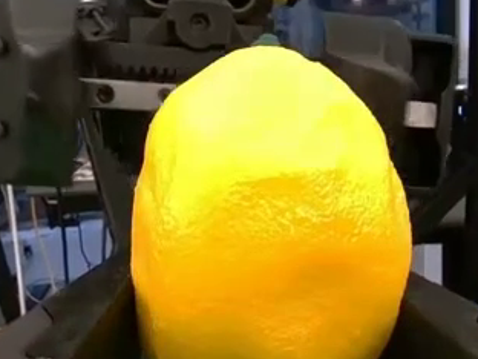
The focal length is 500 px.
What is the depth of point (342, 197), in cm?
7.6
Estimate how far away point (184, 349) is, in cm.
8.1
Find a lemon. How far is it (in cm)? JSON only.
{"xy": [273, 232], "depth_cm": 7.5}
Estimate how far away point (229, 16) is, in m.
0.180
